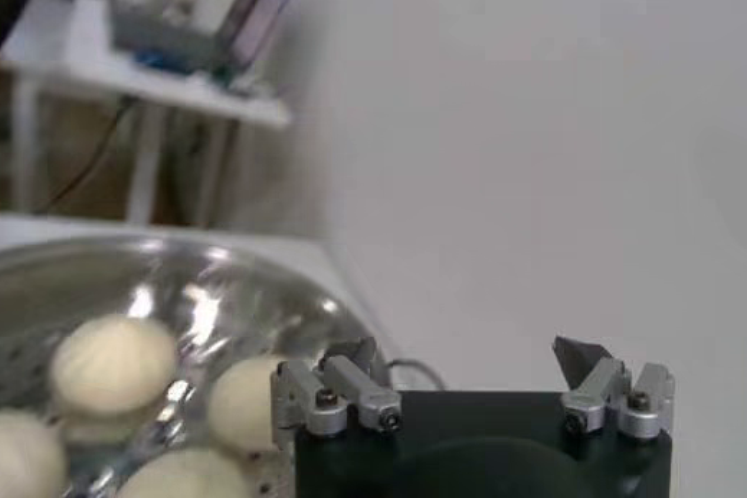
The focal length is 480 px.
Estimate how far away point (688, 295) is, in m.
0.417
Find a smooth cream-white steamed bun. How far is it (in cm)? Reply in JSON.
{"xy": [114, 360], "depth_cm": 32.3}
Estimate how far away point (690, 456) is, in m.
0.404
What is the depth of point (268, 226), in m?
1.304
